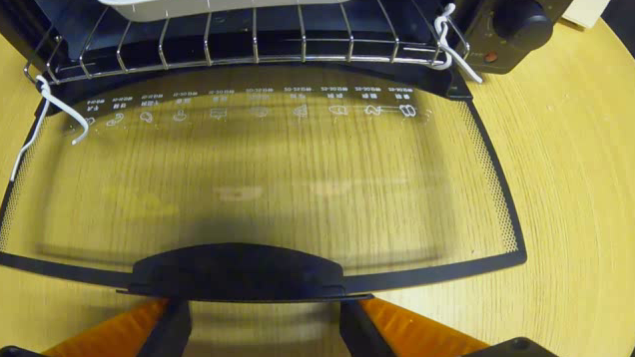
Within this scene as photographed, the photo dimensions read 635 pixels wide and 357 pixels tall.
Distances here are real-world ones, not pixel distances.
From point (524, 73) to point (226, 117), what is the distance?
0.848 feet

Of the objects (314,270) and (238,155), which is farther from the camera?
(238,155)

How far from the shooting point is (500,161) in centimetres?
20.1

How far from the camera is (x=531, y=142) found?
0.21 m

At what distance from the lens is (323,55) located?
152 mm

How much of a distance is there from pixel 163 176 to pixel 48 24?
0.423 feet

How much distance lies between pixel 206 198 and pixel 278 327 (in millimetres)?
88

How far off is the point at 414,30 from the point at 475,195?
0.12m

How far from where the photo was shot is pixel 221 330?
149 millimetres

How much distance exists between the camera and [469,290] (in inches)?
6.58

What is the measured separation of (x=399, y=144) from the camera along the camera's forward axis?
0.639 ft

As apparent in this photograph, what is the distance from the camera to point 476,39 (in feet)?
0.55

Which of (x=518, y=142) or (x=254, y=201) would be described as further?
(x=518, y=142)

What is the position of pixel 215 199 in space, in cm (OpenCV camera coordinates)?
(-5.5, 1.4, 17.0)

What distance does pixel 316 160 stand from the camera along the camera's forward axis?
18.5 cm

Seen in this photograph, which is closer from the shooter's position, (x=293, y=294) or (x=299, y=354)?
(x=293, y=294)

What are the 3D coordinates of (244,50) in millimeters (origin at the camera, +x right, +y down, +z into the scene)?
(-35, -75, 151)
